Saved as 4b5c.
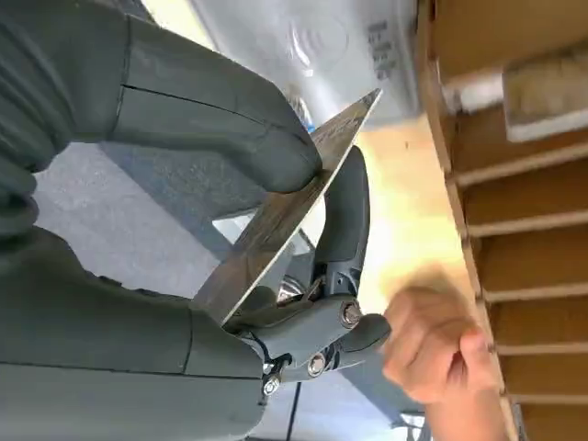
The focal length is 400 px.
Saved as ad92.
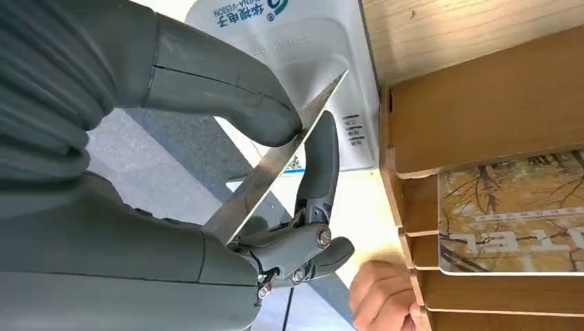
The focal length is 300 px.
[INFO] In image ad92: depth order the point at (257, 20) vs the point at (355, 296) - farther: The point at (355, 296)
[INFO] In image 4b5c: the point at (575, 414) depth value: 18 cm
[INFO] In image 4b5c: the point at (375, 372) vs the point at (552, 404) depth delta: 239 cm
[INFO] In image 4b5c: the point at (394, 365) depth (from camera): 32 cm
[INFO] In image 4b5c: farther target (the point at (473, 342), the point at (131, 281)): The point at (131, 281)
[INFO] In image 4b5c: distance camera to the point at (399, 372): 32 cm
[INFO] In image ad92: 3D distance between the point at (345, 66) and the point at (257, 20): 5 cm
